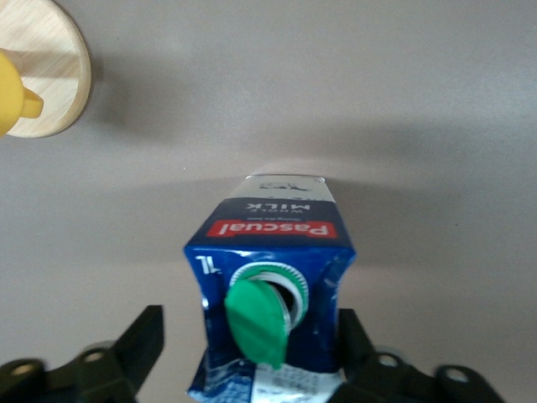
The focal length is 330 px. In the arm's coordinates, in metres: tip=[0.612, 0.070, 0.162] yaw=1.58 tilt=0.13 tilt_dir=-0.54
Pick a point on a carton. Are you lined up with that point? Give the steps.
Carton: at (268, 231)
Spot straight below the gripper: (272, 234)
Gap right in the image ≈ 0.014 m
Gap up in the image ≈ 0.061 m
Image right, in the arm's axes = (cos(yaw), sin(yaw)) = (cos(1.58), sin(1.58)) = (-0.009, 1.000)
Image up, in the arm's axes = (-sin(yaw), cos(yaw)) = (-1.000, -0.009)
Move = gap right × image right + gap up × image up = 0.014 × (-0.009, 1.000) + 0.061 × (-1.000, -0.009) = (-0.061, 0.013) m
Target = tip + move = (0.612, 0.070) + (-0.061, 0.013) = (0.551, 0.083) m
Distance to move = √((-0.061)² + 0.013²) = 0.062 m
Lined up (within 0.02 m)? 0.062 ≥ 0.02, so no
